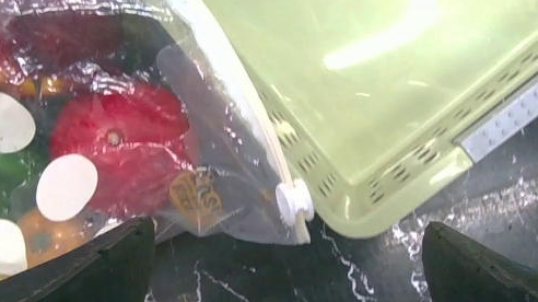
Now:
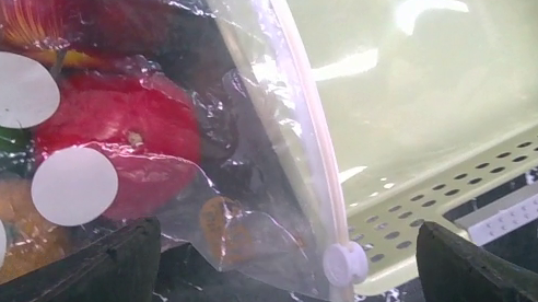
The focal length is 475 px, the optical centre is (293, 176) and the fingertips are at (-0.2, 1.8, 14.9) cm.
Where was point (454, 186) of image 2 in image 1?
[469, 107]
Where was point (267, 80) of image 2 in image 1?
[193, 52]
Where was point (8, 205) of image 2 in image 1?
[22, 213]
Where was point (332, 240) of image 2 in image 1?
[278, 181]
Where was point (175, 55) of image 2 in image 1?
[114, 55]
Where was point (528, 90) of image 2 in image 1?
out of view
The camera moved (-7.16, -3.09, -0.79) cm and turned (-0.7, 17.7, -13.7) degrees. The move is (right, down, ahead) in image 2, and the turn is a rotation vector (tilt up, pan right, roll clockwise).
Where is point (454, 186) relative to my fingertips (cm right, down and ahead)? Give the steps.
Same point in image 1: (469, 107)
Lens distortion: small
Without the rotation = (469, 107) rotated by (0.7, -17.7, 13.7) degrees = (327, 130)
Parallax in x = 327 - 454 = -127 px
Pixels from centre = 327 - 293 = 34 px
Depth = (focal length × move right - pixels from centre × move ahead) / parallax = (475 × (-7.16) - 34 × (-0.79)) / (-127) = (-3401 - (-26.86)) / (-127) = -3374.14 / (-127) = 26.6 cm
Right of the camera = (x - centre x) × depth / focal length = (454 - 293) × 26.6 / 475 = 9.0 cm
Down from the camera = (y - centre y) × depth / focal length = (186 - 176) × 26.6 / 475 = 0.6 cm
From the fingertips = (right, down, depth) - fingertips = (9.0, 0.6, 26.6) - (-0.2, 1.8, 14.9) = (9.2, -1.2, 11.7) cm
Would closing now pinch that exact spot? no
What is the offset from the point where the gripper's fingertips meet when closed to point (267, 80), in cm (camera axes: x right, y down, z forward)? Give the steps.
Same point in image 1: (193, 52)
Lens distortion: small
Without the rotation = (193, 52) rotated by (0.7, -17.7, 13.7) degrees = (63, -10)
Parallax in x = 63 - 267 = -204 px
Pixels from centre = 63 - 293 = -230 px
Depth = (focal length × move right - pixels from centre × move ahead) / parallax = (475 × (-7.16) - (-230) × (-0.79)) / (-204) = (-3401 - 181.7) / (-204) = -3582.7 / (-204) = 17.6 cm
Right of the camera = (x - centre x) × depth / focal length = (267 - 293) × 17.6 / 475 = -1.0 cm
Down from the camera = (y - centre y) × depth / focal length = (80 - 176) × 17.6 / 475 = -3.6 cm
From the fingertips = (right, down, depth) - fingertips = (-1.0, -3.6, 17.6) - (-0.2, 1.8, 14.9) = (-0.8, -5.4, 2.7) cm
Would closing now pinch that exact spot? no
